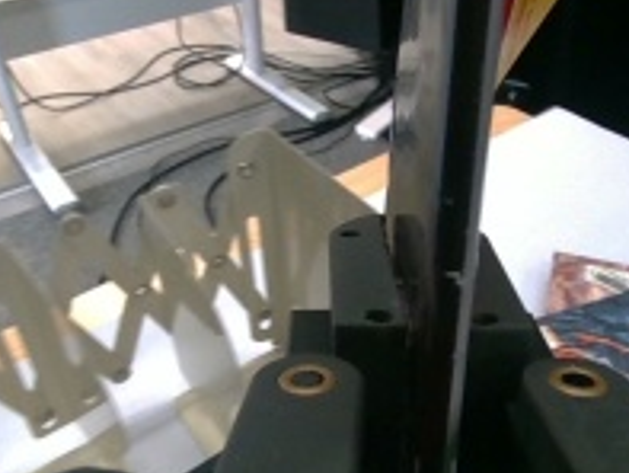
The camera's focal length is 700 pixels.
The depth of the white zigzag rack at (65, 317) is 1.2 ft.
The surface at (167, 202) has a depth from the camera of 1.2 ft.
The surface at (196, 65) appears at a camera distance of 7.9 ft.
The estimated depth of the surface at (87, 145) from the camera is 6.7 ft.
